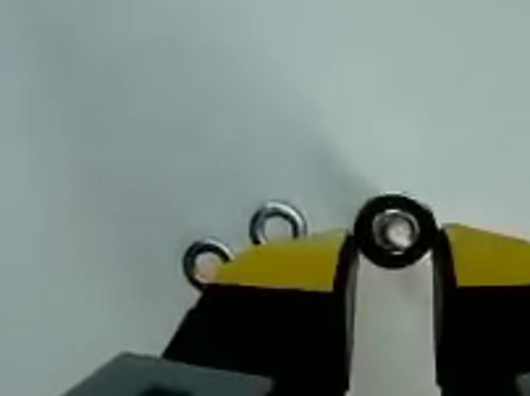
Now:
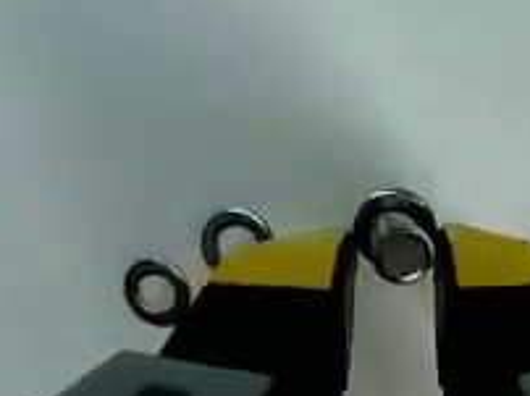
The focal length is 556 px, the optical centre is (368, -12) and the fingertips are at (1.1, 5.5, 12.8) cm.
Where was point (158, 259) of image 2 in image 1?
[211, 240]
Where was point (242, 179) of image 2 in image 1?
[275, 186]
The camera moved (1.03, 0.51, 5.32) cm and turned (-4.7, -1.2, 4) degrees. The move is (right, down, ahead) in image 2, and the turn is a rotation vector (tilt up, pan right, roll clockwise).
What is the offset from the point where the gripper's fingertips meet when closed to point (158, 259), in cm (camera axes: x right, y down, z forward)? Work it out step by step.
Same point in image 1: (211, 240)
Lens distortion: too large to triangulate
Depth by eye ~ 13.1 cm
Right of the camera ~ -5.7 cm
Down from the camera ~ 7.4 cm
Offset = (right, down, depth) - fingertips = (-5.7, 7.4, 13.1) - (1.1, 5.5, 12.8) = (-6.8, 1.9, 0.3) cm
Between the fingers? no
